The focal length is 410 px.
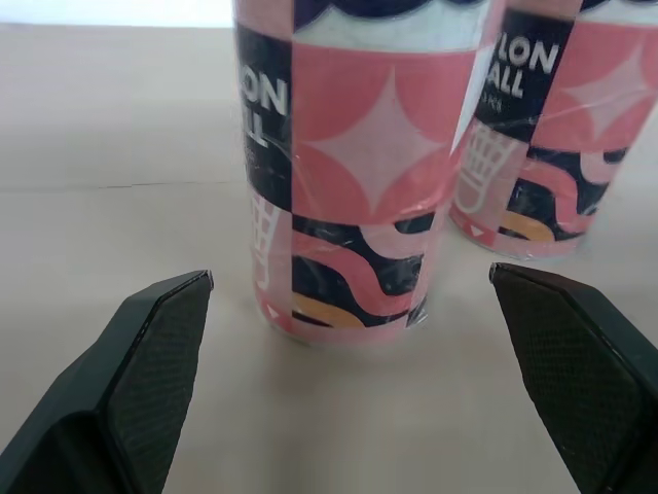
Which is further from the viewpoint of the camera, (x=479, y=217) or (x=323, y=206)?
(x=479, y=217)

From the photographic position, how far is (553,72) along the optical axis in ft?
0.43

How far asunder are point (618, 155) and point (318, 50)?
0.420ft

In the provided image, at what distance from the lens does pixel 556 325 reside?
0.247 feet

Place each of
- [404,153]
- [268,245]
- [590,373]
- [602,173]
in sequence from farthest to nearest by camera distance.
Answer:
[602,173]
[268,245]
[404,153]
[590,373]

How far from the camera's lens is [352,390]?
0.402 ft

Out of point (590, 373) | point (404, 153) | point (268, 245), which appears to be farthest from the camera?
point (268, 245)

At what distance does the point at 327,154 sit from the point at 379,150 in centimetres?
1.2

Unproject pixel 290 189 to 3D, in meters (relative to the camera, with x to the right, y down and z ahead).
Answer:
(-0.009, -0.014, 0.100)

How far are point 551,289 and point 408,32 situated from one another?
56 mm

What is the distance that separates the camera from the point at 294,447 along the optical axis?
0.10 meters

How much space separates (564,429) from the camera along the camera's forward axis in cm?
7.2

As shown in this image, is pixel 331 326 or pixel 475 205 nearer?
pixel 331 326

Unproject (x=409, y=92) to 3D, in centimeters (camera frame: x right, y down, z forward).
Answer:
(1.6, -3.1, 8.2)

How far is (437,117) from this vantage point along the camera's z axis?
0.09 meters

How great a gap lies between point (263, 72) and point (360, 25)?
2.4 centimetres

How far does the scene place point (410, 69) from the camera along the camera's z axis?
0.08 m

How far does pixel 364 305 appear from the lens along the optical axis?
118 millimetres

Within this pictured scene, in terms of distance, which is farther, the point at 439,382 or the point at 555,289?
the point at 439,382

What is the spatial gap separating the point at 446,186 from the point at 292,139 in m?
0.04

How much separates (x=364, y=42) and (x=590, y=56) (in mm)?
91

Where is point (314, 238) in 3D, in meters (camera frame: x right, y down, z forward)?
(-0.004, -0.002, 0.106)

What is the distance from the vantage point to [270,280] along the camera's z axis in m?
0.12
